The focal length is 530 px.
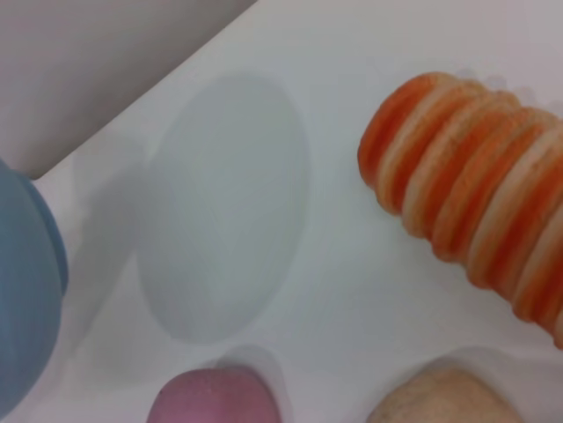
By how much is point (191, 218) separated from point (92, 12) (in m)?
0.15

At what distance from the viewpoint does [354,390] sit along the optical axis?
23.6 centimetres

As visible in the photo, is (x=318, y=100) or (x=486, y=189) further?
(x=318, y=100)

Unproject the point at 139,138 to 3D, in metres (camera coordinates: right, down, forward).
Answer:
(-0.111, -0.055, 0.402)

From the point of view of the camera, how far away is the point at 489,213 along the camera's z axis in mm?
172

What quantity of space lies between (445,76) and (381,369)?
0.410 feet

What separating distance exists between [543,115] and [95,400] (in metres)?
0.33

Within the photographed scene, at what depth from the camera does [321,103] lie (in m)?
0.29

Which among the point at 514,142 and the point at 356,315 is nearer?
the point at 514,142

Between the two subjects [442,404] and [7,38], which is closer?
[442,404]

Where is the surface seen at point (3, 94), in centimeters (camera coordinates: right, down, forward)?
(-22.1, -9.2, 41.8)

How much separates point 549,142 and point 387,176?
0.195 feet

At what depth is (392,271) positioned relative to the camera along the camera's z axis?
0.24 m

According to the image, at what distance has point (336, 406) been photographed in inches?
9.47

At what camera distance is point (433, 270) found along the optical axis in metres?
0.22

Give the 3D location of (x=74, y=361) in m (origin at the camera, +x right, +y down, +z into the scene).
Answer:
(-0.156, 0.109, 0.394)

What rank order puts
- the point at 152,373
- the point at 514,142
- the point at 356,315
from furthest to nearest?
1. the point at 152,373
2. the point at 356,315
3. the point at 514,142

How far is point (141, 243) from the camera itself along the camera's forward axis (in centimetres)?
37.1

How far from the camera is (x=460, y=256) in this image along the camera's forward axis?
0.623 feet

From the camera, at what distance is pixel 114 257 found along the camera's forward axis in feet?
1.28

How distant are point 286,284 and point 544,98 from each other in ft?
0.48

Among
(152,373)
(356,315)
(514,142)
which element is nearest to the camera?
(514,142)

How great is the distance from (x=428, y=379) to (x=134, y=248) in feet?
0.78
